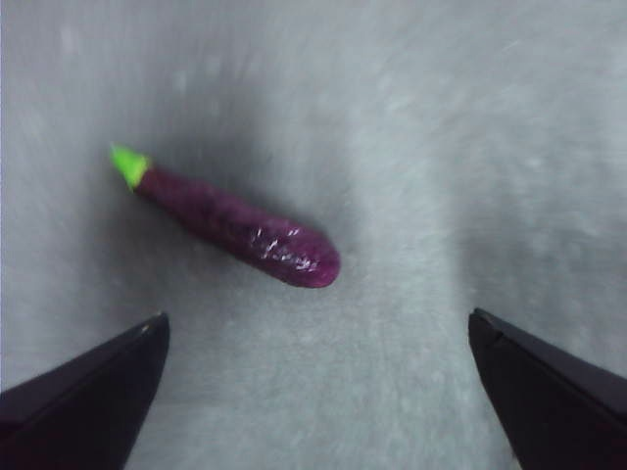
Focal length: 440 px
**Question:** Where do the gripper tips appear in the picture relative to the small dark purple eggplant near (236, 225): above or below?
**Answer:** below

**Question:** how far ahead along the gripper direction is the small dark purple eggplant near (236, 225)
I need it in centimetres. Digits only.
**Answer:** 17.2

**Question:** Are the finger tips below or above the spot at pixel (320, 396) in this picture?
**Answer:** above

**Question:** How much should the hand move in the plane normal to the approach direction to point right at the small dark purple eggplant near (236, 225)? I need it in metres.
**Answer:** 0.058 left and 0.028 down

